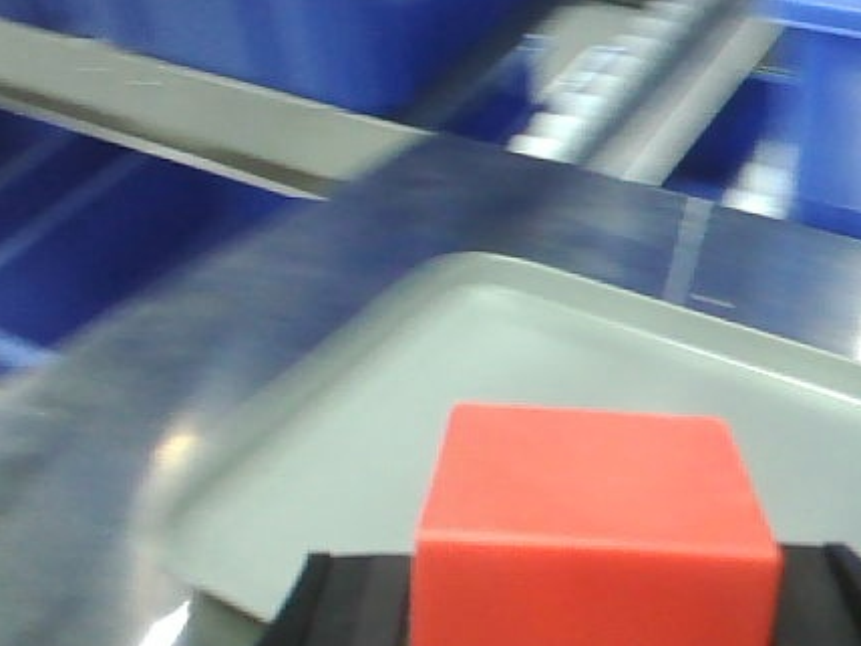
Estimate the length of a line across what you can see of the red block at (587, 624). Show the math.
Actual span ≈ 3.4 cm
Edge pixels: (408, 616), (770, 634)
Span in the image = sqrt((770 - 408)^2 + (634 - 616)^2) = 362 px
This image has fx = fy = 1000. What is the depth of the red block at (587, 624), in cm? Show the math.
Depth = focal length * actual span / span in the image = 1000 * 3.4 / 362 = 9.4 cm
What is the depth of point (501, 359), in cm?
48.3
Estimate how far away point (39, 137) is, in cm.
151.4
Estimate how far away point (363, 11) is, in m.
0.655
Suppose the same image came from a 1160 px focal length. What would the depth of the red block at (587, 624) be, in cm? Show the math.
Depth = focal length * actual span / span in the image = 1160 * 3.4 / 362 = 10.9 cm
